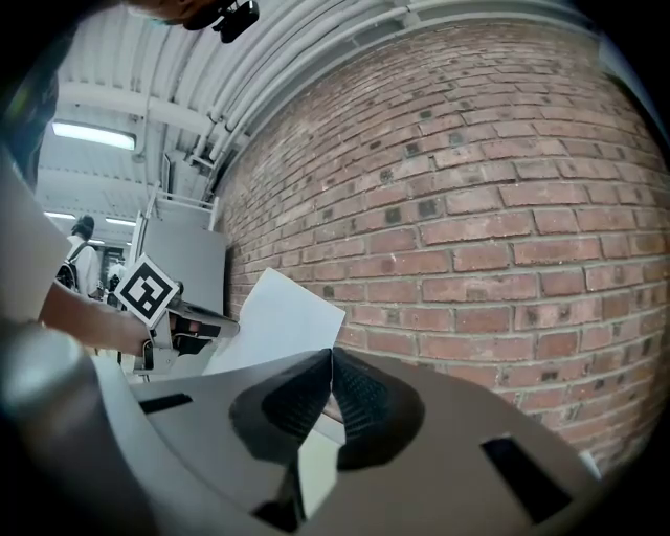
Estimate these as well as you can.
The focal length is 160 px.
Seen from the camera, the point at (380, 293) lies at a depth of 35.3 cm.
The point at (385, 228) is at a depth of 35.7 cm.
The depth of the point at (309, 166) is 54.5 cm.
Comparing how far the point at (464, 356) and the point at (400, 192) are from the camera, the farther is the point at (400, 192).
Of the point at (456, 249) and the point at (395, 163), the lower depth value goes to the point at (456, 249).
